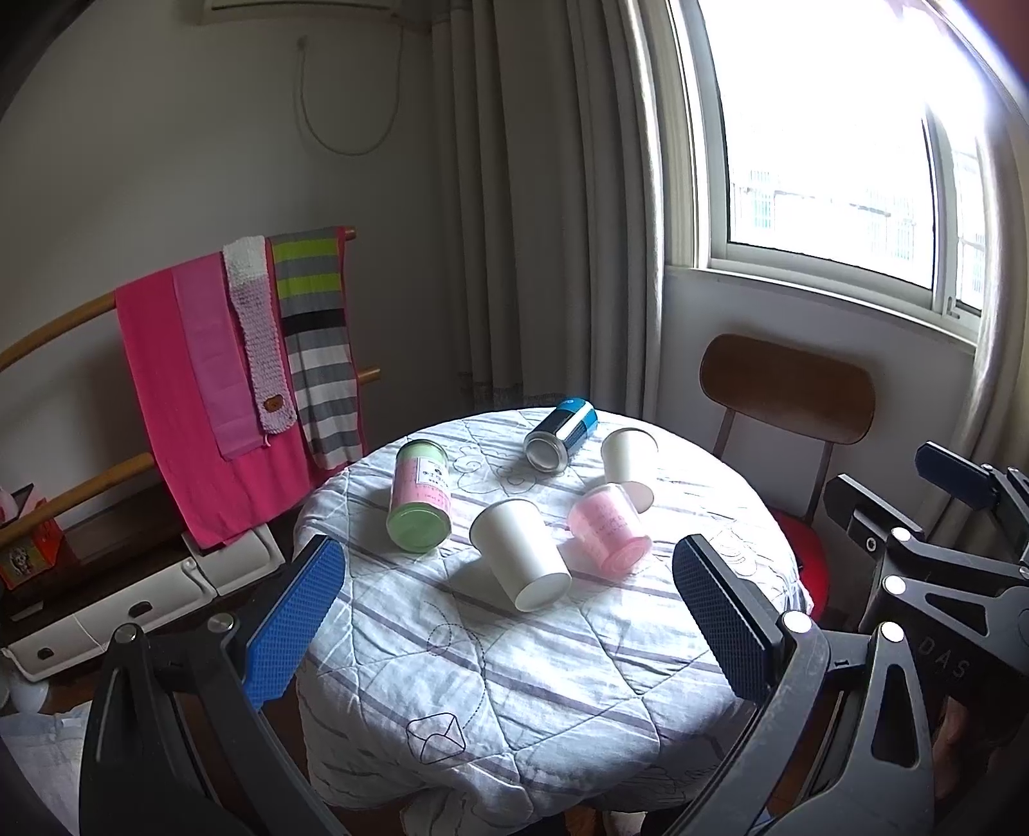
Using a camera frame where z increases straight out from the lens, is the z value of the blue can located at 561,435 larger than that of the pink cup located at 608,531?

yes

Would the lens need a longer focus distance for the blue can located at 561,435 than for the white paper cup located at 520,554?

yes

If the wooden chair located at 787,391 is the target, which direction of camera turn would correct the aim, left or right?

right

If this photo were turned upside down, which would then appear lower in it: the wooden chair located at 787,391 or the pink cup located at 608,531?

the wooden chair

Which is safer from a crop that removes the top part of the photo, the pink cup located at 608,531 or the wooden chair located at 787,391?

the pink cup

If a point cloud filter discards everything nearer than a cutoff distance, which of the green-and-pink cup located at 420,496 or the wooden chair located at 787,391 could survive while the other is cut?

the wooden chair

